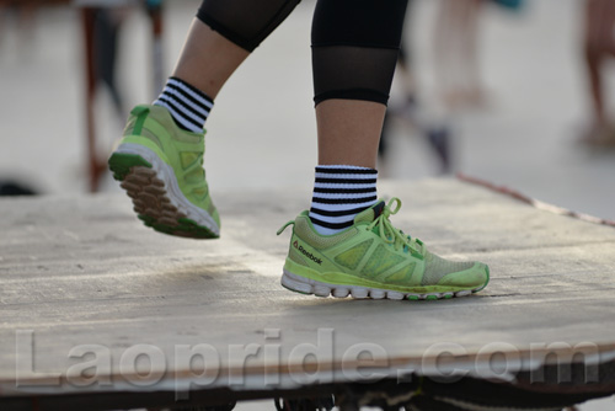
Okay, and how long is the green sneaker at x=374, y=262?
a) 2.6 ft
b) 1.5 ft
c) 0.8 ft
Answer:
c
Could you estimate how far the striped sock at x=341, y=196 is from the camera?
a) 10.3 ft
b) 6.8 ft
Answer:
b
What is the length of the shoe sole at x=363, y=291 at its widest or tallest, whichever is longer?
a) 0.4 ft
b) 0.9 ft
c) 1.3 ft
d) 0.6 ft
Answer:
b
